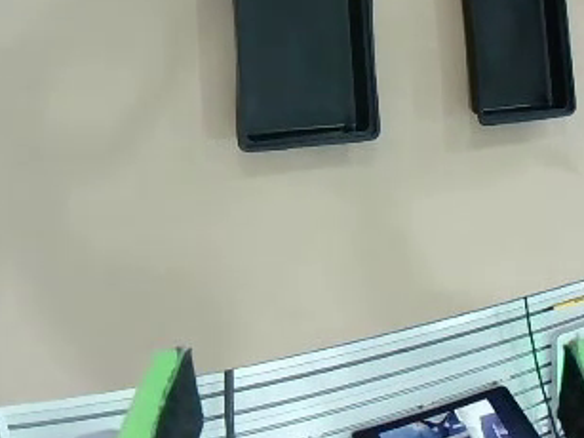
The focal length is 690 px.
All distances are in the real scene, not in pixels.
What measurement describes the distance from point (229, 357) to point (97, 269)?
0.497 feet

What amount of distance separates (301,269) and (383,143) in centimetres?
14.9

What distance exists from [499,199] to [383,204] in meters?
0.15

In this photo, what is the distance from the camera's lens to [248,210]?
0.64 m

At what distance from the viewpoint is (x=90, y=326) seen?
602 millimetres

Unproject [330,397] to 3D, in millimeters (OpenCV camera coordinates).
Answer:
(45, 228, 858)

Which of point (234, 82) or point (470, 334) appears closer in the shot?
point (234, 82)

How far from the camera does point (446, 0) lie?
678 mm

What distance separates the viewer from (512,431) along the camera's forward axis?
882mm

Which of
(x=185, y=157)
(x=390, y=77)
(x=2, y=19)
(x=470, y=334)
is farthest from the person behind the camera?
(x=470, y=334)

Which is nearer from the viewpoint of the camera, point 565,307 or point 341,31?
point 341,31

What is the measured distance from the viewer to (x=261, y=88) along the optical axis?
0.63 m

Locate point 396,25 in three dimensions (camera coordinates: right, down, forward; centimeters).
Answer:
(10.4, -19.4, 66.4)

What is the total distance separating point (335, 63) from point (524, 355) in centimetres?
55.2

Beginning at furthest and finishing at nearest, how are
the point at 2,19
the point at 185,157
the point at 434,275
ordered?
the point at 434,275, the point at 185,157, the point at 2,19

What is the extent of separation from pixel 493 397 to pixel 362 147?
0.47m

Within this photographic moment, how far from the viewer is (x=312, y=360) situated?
2.765 feet

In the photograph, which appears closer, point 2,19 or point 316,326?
point 2,19

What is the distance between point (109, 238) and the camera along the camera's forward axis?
1.963 feet

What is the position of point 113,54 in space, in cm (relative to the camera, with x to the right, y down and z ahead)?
(-15.9, -14.0, 57.6)

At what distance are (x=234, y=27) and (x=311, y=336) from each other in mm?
307

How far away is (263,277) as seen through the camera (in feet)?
2.14

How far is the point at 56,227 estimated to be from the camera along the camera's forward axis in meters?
0.58
